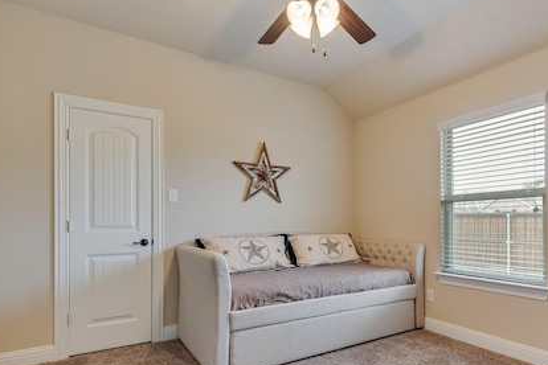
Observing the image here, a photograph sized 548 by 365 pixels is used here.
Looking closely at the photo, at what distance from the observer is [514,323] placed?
2.38 meters

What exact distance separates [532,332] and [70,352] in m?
3.55

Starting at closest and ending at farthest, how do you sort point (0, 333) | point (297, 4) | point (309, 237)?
point (297, 4) → point (0, 333) → point (309, 237)

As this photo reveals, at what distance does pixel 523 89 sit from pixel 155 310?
3536 mm

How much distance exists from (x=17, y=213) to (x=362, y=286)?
2736 mm

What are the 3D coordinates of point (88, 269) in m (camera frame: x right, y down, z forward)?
(-1.48, 0.72, 2.76)

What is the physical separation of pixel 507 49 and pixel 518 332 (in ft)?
7.20

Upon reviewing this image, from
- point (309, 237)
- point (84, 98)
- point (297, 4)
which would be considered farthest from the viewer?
point (309, 237)

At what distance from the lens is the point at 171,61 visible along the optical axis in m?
3.30

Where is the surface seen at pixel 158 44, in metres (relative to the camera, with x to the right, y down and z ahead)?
(-1.01, -1.21, 3.25)

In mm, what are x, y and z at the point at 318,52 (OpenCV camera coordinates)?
(439, -1205, 3292)

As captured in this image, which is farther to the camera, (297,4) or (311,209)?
(311,209)

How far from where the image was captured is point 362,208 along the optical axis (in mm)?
4080

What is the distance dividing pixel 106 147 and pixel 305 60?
6.57 ft

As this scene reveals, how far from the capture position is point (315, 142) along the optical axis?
405 cm

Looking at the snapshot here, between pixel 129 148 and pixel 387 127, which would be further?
pixel 387 127

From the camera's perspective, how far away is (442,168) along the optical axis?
310cm

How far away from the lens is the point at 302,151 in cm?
393

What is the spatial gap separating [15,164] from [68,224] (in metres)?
0.54

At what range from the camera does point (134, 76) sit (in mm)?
3135

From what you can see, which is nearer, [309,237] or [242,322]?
[242,322]

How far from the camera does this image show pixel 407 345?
104 inches

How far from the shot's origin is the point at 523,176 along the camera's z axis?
2492 millimetres
